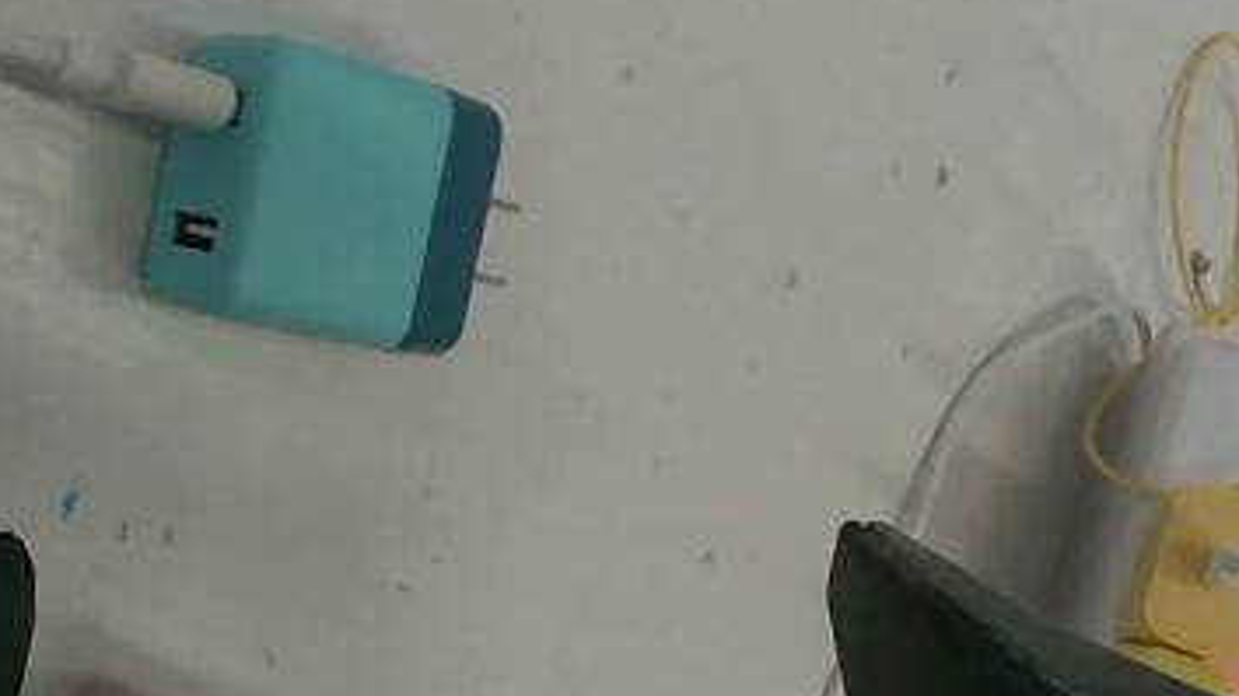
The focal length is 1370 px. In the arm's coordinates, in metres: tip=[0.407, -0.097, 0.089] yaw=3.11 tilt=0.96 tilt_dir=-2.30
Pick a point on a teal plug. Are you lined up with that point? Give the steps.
Teal plug: at (327, 215)
Going straight down, the gripper lands at: (103, 427)
Gap right in the picture ≈ 0.022 m
Gap up in the picture ≈ 0.032 m
Picture right, in the arm's axes = (cos(yaw), sin(yaw)) = (cos(3.11), sin(3.11)) = (-1.000, 0.032)
Picture up, in the arm's axes = (-sin(yaw), cos(yaw)) = (-0.032, -1.000)
Move = gap right * picture right + gap up * picture up = 0.022 * (-1.000, 0.032) + 0.032 * (-0.032, -1.000) = (-0.023, -0.031) m
Goal = tip + move = (0.407, -0.097) + (-0.023, -0.031) = (0.384, -0.128) m
Length of the move = sqrt((-0.023)^2 + (-0.031)^2) = 0.039 m
Lined up (within 0.02 m)? 0.039 >= 0.02, so no
